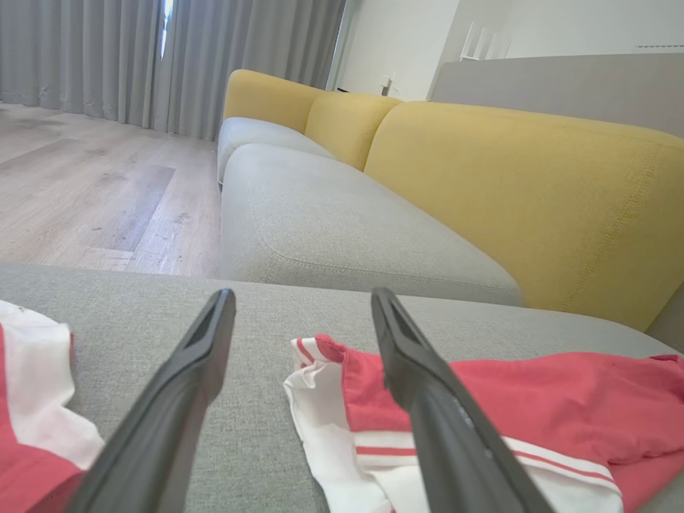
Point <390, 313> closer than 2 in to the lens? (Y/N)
N.
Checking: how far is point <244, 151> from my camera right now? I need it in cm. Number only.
125.9
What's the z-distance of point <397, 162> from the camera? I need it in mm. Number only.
1368
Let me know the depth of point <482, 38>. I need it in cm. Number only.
171.9
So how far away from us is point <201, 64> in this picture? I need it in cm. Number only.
297.6
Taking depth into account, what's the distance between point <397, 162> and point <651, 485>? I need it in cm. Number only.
125.5
